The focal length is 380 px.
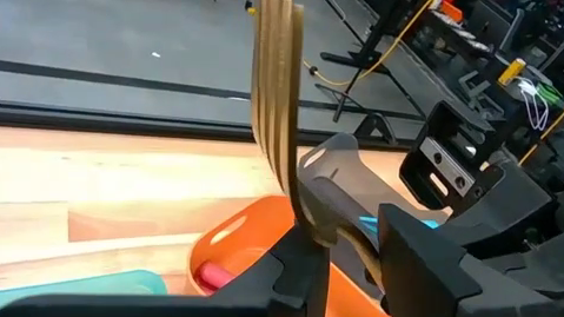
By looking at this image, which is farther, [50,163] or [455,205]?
[50,163]

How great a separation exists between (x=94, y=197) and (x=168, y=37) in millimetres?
2112

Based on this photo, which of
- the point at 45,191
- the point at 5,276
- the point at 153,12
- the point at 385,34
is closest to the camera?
the point at 5,276

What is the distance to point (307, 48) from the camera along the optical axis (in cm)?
297.5

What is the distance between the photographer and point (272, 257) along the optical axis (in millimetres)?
72

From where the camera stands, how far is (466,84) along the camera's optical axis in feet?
10.44

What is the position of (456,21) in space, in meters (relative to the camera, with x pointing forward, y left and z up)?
(2.211, -1.062, 0.832)

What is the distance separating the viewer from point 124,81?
1885mm

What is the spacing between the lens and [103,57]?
1.95 meters

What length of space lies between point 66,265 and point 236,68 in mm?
2119

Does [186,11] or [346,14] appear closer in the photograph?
[186,11]

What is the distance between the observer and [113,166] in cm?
44.0

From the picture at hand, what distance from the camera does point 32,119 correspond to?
428 millimetres

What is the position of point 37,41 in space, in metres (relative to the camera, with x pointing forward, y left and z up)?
(1.847, 1.126, 0.540)

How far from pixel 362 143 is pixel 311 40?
263.1 cm

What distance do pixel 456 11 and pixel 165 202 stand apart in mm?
2357

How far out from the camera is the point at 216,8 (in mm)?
2838
